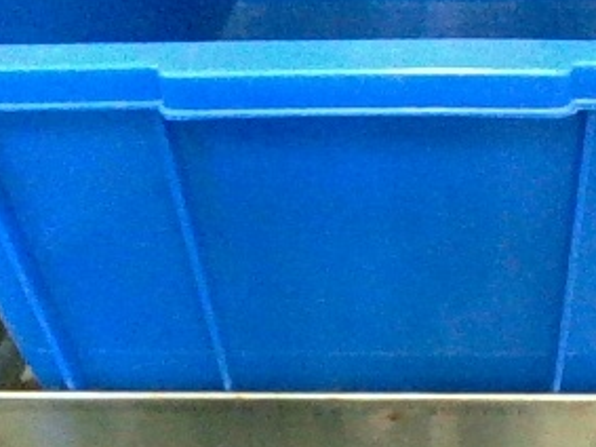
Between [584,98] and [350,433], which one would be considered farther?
[350,433]

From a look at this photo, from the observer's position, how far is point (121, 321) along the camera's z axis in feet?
1.127

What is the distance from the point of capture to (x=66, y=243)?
0.323m

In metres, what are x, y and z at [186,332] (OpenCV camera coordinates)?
(-0.043, 0.044, 0.342)

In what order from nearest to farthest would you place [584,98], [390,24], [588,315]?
[584,98]
[588,315]
[390,24]

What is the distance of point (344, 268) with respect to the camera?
0.309 metres

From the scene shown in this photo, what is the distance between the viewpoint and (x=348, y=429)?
310mm

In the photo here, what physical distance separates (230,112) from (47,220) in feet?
0.311

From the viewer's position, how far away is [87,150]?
0.295m

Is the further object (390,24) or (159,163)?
(390,24)

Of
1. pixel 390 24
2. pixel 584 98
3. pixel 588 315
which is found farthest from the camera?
pixel 390 24

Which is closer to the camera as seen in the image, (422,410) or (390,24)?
(422,410)

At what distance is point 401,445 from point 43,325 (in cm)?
14.5

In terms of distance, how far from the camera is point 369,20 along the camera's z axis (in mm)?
709

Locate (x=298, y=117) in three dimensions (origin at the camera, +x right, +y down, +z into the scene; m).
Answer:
(0.001, -0.031, 0.257)

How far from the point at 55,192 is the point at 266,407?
4.13 inches

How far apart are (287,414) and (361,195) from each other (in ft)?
0.286

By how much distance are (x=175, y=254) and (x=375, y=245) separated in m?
0.074

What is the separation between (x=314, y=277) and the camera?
31.3 centimetres

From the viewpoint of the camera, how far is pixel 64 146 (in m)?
0.295

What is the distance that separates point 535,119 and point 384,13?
475 millimetres

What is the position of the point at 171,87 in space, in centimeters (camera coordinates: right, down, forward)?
(-3.6, -3.9, 26.2)

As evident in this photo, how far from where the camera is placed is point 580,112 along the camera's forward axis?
0.256 metres
